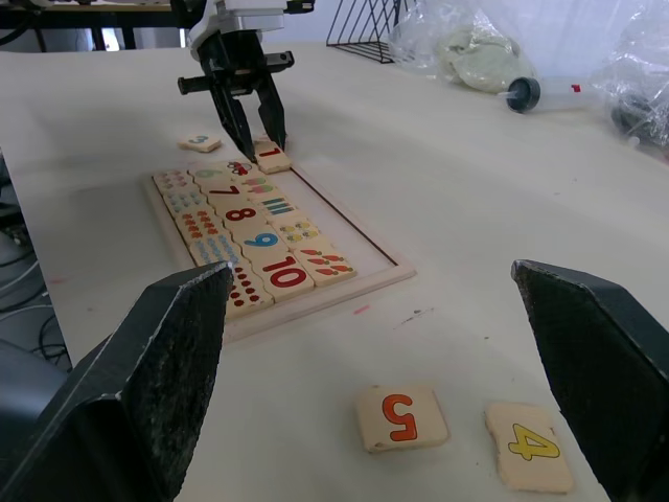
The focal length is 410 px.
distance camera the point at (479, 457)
16.2 centimeters
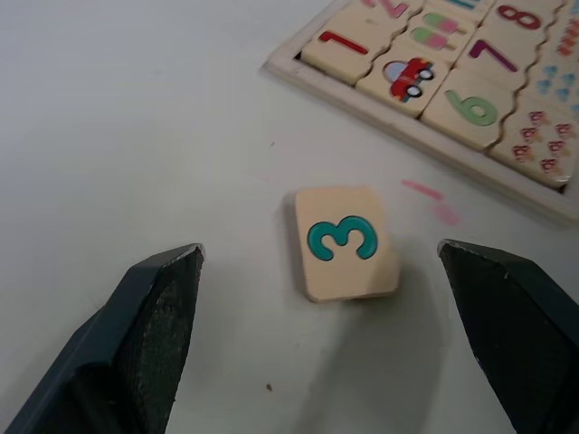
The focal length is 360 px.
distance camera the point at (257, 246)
10.7 centimeters
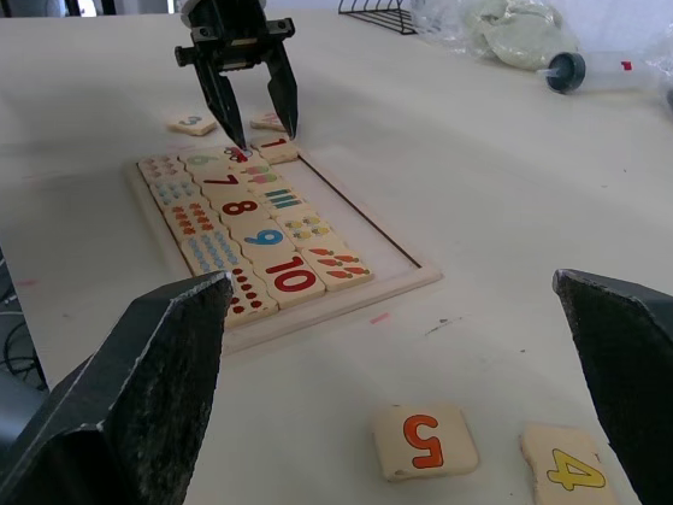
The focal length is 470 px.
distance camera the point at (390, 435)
17.2 centimeters
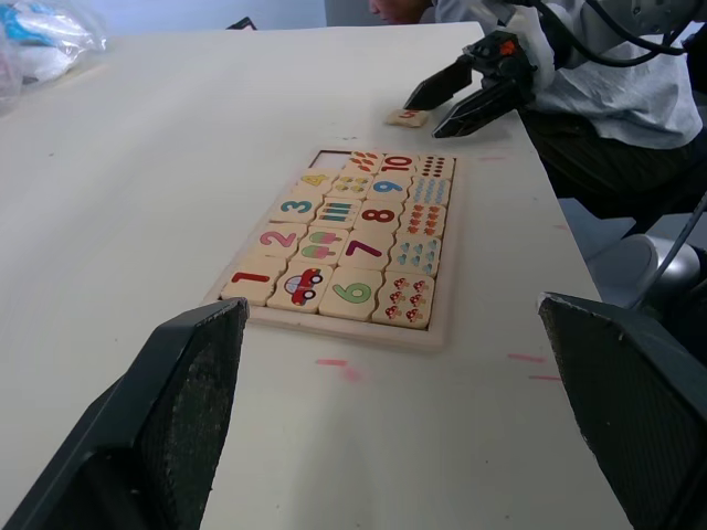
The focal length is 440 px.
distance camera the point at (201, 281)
24.6 centimeters
